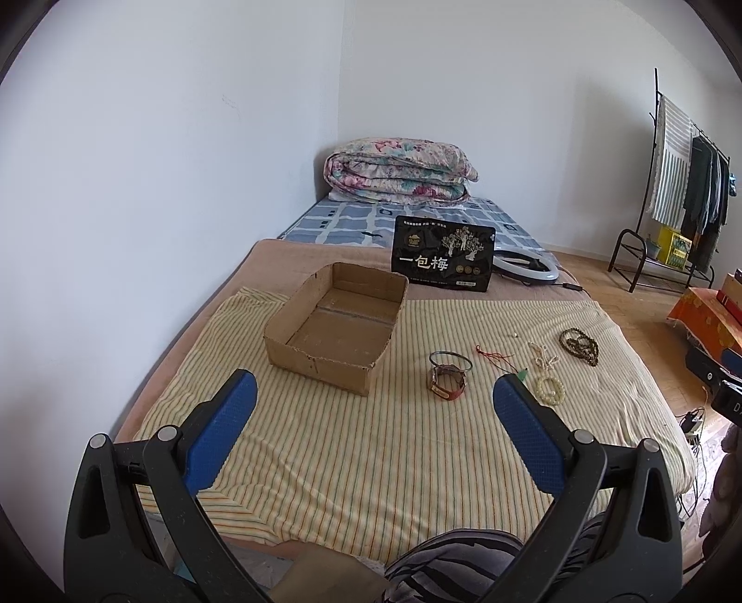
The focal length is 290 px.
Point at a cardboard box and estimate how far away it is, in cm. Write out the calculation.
Pixel: (330, 333)
Opposite edges: (286, 302), (390, 338)
Size in the image = √((390 - 286)² + (338 - 302)²) = 110 px
Real size ≈ 18.6 cm
Depth = focal length · real size / size in the image = 290 · 18.6 / 110 = 49.0 cm
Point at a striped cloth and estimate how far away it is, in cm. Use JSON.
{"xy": [385, 471], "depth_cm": 28.5}
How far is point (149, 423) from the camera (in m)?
0.278
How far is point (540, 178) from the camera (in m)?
1.612
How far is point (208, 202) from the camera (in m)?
0.523
